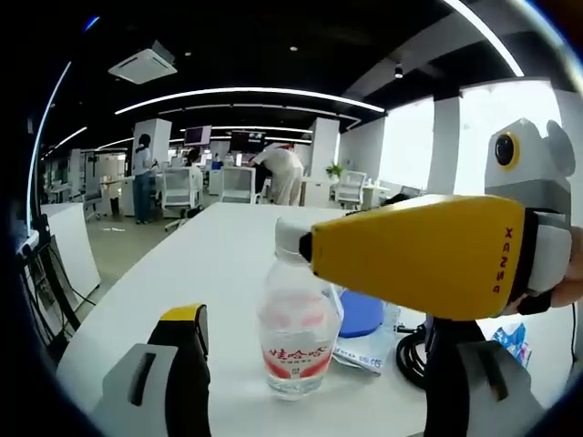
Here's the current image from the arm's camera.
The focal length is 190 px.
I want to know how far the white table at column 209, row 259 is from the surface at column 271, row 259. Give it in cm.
14.3 cm
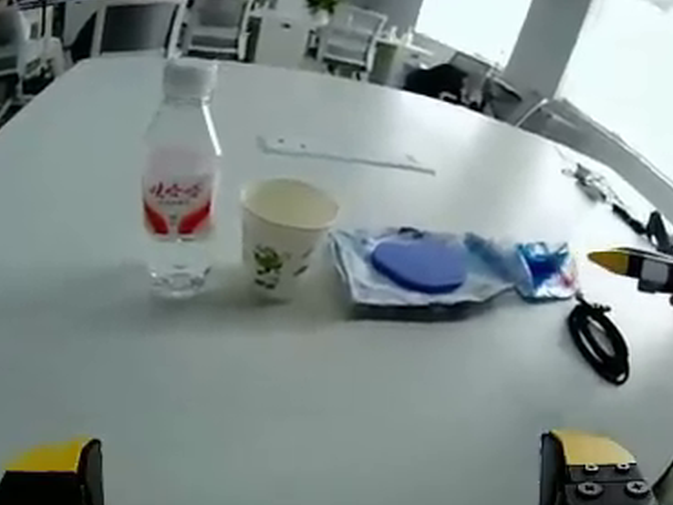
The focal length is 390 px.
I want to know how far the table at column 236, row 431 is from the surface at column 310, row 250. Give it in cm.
13.9 cm
